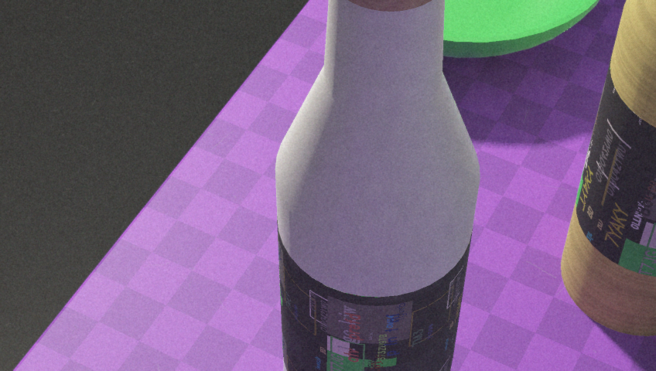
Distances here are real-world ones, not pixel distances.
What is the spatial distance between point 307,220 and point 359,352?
0.058 metres

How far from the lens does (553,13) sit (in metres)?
0.603

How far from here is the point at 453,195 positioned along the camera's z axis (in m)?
0.356

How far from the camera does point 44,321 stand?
162.5cm

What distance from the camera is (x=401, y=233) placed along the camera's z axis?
13.89 inches

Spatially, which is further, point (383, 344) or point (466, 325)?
point (466, 325)

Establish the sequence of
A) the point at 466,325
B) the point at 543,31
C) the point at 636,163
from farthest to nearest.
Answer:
the point at 543,31 > the point at 466,325 > the point at 636,163

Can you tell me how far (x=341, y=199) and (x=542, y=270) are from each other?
0.193m

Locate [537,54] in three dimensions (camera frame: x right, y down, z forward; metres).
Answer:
(0.098, -0.062, 0.599)

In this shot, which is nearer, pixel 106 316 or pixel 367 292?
pixel 367 292

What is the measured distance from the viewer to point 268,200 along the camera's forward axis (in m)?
0.543

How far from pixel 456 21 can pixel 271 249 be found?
0.157 meters

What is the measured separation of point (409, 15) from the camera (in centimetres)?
30.9

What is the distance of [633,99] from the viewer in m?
0.417

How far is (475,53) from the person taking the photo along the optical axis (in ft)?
1.843

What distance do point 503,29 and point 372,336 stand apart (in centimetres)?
25.5

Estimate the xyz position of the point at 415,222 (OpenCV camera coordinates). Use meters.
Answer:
(0.024, 0.010, 0.352)

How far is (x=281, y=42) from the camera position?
60.3 cm

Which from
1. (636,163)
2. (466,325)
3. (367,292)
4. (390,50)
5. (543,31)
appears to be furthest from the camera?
(543,31)

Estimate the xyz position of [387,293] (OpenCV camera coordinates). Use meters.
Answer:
(0.017, 0.031, 0.372)

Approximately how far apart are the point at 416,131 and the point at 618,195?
13.8 centimetres

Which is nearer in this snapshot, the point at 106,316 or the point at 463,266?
the point at 463,266

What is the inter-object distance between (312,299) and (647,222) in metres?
0.135
